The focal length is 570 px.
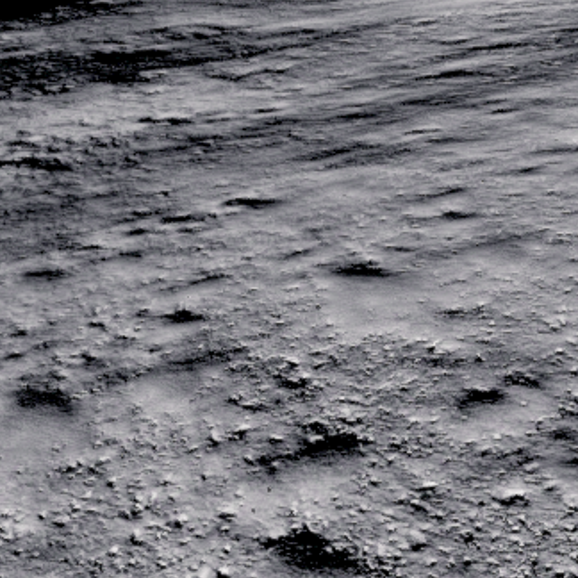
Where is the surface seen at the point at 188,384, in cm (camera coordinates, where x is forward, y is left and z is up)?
(589, 105, -102)

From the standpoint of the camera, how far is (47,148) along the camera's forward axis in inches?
738

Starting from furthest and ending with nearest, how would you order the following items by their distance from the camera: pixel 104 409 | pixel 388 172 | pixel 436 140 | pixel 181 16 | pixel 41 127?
pixel 181 16 > pixel 41 127 > pixel 436 140 > pixel 388 172 > pixel 104 409

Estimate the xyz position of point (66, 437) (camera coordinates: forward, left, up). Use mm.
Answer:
(5498, 2191, -1486)

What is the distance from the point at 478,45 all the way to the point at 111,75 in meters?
17.5

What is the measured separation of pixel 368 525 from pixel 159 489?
179 cm

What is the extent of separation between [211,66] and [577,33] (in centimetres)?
1534

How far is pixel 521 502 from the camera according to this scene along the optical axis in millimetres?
3749

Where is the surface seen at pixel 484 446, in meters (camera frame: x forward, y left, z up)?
(4.27, -1.49, -1.22)

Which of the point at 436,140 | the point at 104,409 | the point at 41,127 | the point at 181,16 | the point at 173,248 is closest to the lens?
the point at 104,409

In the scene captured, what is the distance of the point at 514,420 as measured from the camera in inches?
175

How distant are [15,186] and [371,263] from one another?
38.5 ft

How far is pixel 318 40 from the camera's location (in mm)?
28633

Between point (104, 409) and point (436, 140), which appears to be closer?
point (104, 409)

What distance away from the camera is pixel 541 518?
361 centimetres

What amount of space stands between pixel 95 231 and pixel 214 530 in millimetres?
8605

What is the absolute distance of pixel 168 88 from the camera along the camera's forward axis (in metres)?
24.6

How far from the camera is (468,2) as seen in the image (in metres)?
31.5

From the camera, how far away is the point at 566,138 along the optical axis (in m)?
10.3

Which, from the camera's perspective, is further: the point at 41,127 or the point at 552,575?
the point at 41,127

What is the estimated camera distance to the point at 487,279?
6.52 metres

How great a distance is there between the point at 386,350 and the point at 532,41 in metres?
17.3

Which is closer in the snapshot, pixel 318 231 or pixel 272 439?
pixel 272 439
